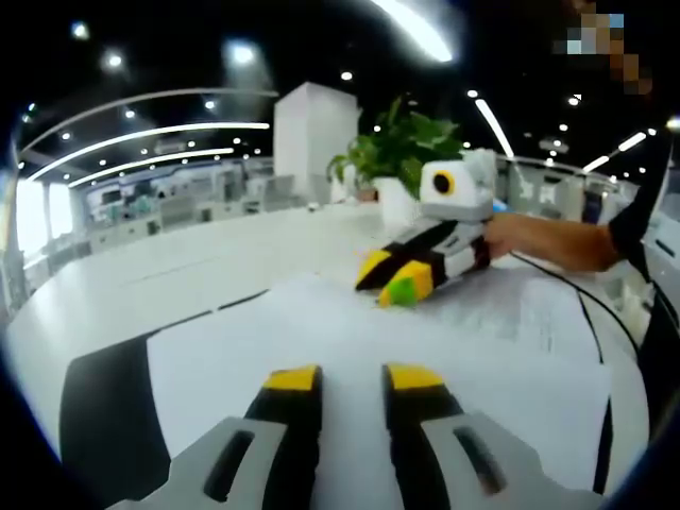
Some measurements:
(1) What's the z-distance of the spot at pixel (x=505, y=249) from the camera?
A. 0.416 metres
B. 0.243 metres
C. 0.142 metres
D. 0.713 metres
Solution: B
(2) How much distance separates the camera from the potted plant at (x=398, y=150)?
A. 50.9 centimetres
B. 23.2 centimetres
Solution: A
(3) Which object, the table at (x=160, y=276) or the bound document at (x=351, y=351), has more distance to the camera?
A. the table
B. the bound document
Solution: A
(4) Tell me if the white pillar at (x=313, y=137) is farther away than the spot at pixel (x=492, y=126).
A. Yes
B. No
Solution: B
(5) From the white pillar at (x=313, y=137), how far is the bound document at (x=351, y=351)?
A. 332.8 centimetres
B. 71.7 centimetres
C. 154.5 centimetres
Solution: A
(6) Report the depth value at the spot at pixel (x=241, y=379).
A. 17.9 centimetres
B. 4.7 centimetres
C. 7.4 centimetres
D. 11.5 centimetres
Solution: D
